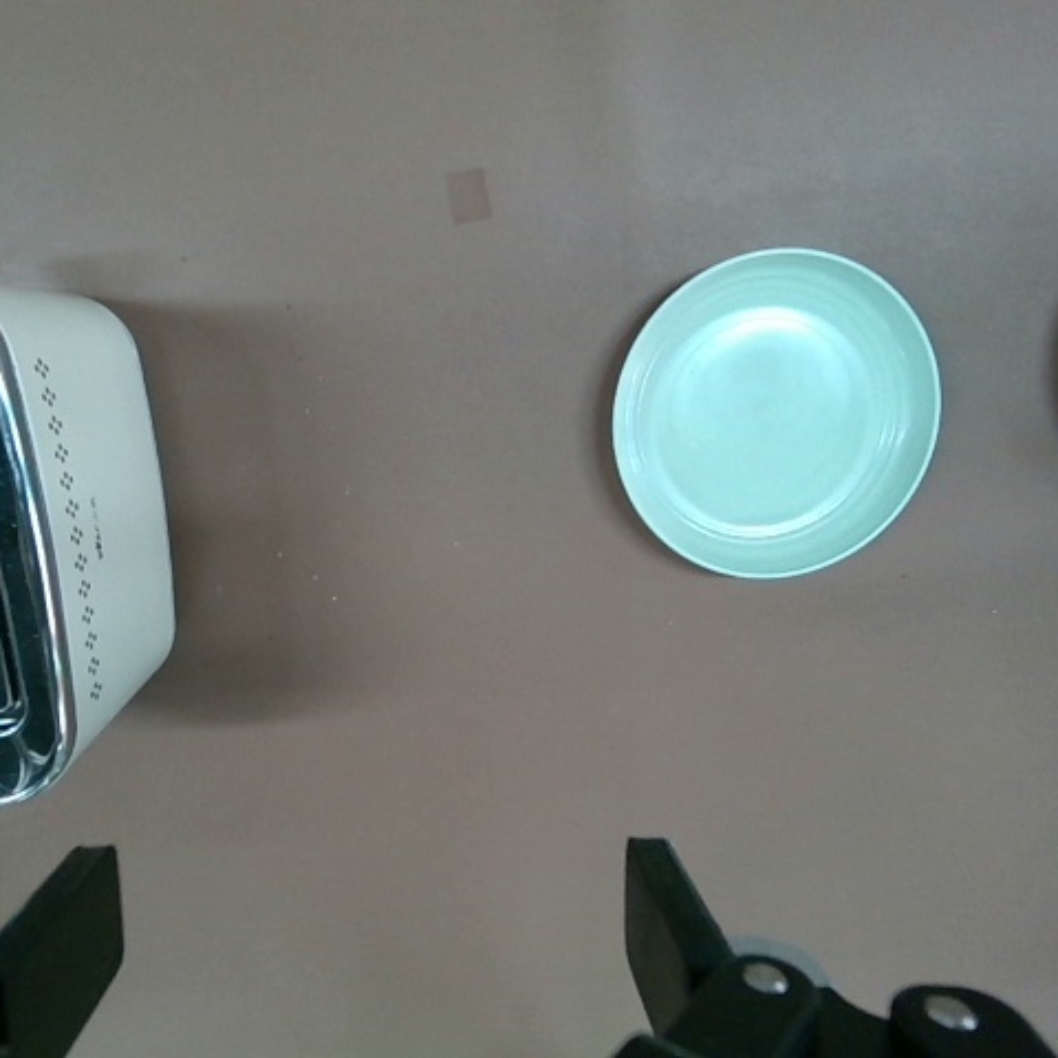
**For my lab report, what is the width of the green plate near (774, 417)? Tell me briefly.**
20.0 cm or so.

**Looking at this photo, what's the depth of the green plate near (774, 417)? Tell me briefly.**
About 53.3 cm.

